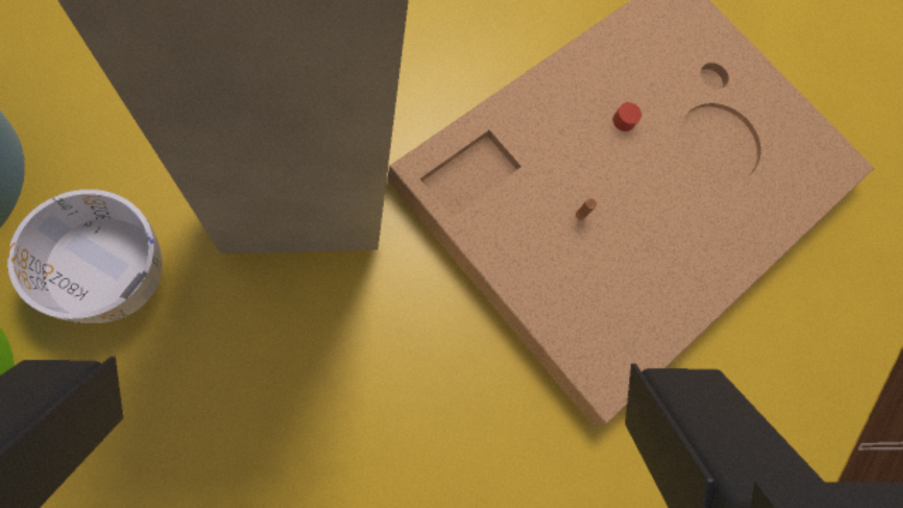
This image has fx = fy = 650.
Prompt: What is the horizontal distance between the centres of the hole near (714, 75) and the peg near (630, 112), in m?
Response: 0.058

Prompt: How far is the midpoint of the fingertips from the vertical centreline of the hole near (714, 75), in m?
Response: 0.239

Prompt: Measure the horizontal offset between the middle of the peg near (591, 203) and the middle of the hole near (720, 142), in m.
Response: 0.083

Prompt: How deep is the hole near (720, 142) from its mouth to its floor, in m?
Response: 0.003

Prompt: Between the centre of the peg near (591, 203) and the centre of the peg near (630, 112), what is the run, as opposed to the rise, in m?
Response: 0.055

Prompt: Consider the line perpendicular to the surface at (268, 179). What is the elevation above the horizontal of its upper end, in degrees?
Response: 0

